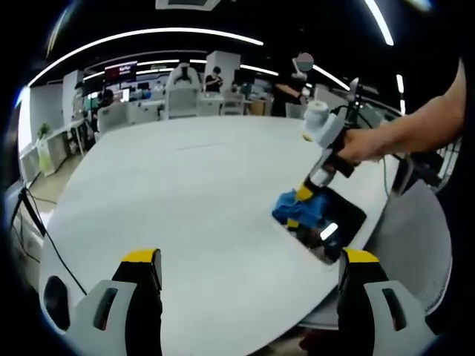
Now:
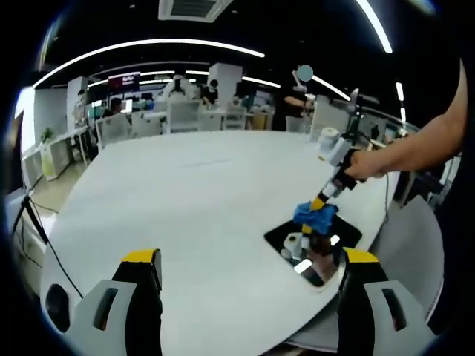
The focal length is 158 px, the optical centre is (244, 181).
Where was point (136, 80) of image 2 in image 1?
[133, 70]
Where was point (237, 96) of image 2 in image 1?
[236, 84]
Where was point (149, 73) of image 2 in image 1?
[146, 63]
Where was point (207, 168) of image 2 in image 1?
[207, 151]
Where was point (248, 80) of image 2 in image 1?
[246, 68]
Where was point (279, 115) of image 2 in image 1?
[278, 102]
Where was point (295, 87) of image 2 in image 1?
[294, 74]
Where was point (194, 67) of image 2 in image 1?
[192, 56]
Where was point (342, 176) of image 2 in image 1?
moved
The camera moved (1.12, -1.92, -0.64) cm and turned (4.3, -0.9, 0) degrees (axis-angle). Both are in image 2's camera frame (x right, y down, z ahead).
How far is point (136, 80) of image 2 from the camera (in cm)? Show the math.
Same point in image 1: (133, 70)
Lens distortion: too large to triangulate
Depth by eye ≈ 198.8 cm
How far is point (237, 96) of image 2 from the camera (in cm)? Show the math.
Same point in image 1: (236, 84)
Lens distortion: too large to triangulate
Depth by eye ≈ 447.8 cm
